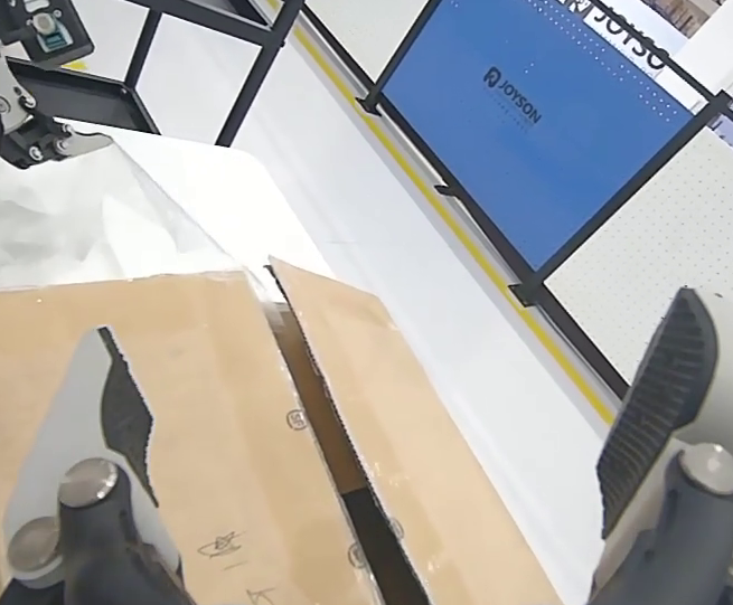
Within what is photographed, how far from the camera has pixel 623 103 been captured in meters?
2.14

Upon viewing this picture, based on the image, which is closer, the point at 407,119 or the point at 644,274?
the point at 644,274

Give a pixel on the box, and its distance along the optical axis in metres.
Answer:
(214,376), 0.255 metres

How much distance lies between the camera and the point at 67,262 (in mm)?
494

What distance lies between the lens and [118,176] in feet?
1.98

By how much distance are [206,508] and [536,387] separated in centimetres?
195.0

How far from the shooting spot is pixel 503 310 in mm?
2279

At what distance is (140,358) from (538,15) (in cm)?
264.2

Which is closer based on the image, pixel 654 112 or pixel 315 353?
pixel 315 353

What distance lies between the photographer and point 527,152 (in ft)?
8.01

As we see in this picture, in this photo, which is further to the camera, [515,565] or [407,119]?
[407,119]

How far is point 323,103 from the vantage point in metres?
2.64

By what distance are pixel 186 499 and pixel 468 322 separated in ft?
6.25

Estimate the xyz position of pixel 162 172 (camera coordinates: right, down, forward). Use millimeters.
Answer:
(-245, -145, 647)

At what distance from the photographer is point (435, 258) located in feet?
7.40

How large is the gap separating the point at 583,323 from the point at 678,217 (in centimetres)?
59.5

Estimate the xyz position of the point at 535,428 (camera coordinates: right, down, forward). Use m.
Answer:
(0.556, 0.454, 1.853)

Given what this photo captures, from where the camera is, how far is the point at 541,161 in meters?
2.40
